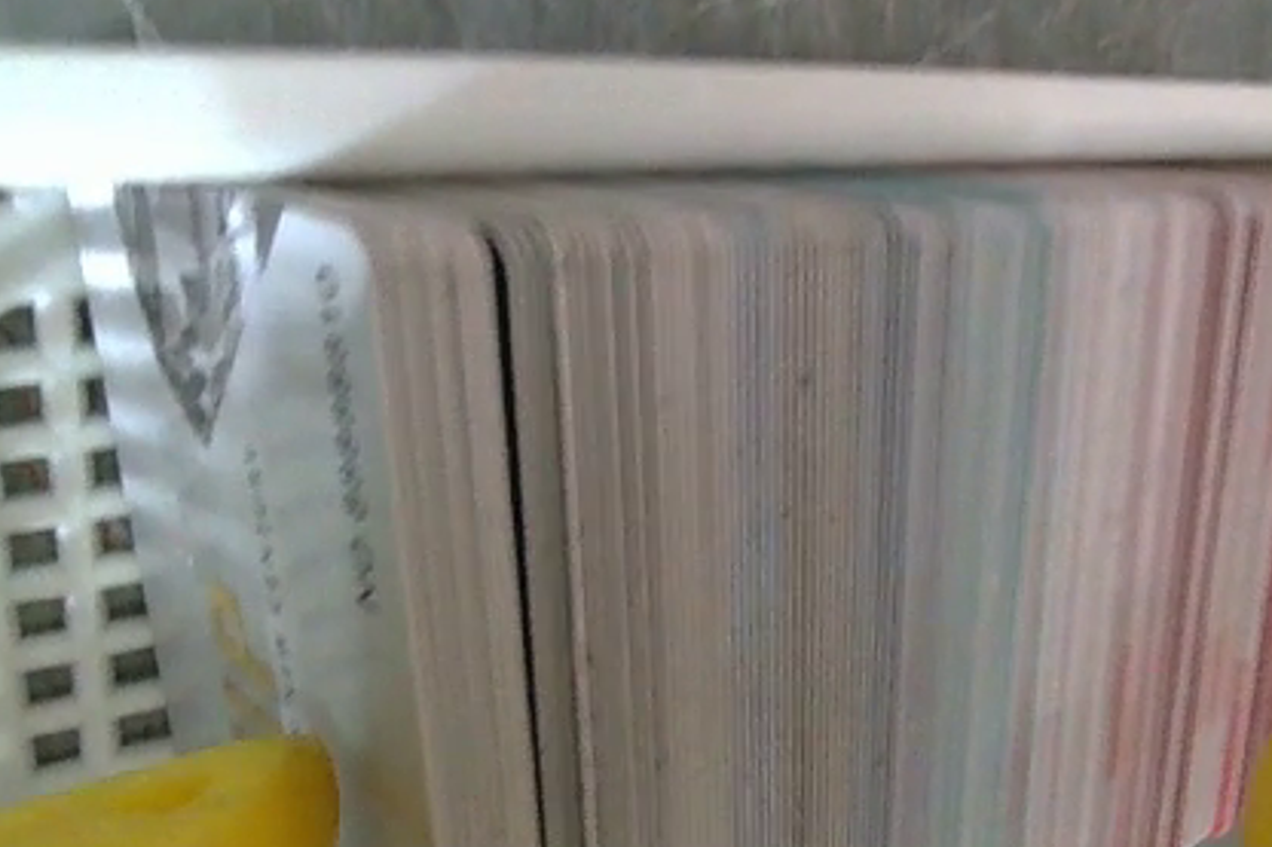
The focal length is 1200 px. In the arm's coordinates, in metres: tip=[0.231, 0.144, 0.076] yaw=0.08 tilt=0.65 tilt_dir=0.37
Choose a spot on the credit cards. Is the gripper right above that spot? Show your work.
Credit cards: pixel (1025, 542)
Where the gripper would land: (736, 741)
Gap right in the image ≈ 0.034 m
Gap up in the image ≈ 0.009 m
Image right, in the arm's axes = (cos(yaw), sin(yaw)) = (cos(0.08), sin(0.08)) = (0.997, 0.080)
Image up, in the arm's axes = (-sin(yaw), cos(yaw)) = (-0.080, 0.997)
Move = gap right * image right + gap up * image up = 0.034 * (0.997, 0.080) + 0.009 * (-0.080, 0.997) = (0.033, 0.012) m
New position = tip + move = (0.231, 0.144) + (0.033, 0.012) = (0.264, 0.156) m
Distance to move = sqrt(0.033^2 + 0.012^2) = 0.035 m
Lined up (within 0.02 m)? 0.035 >= 0.02, so no
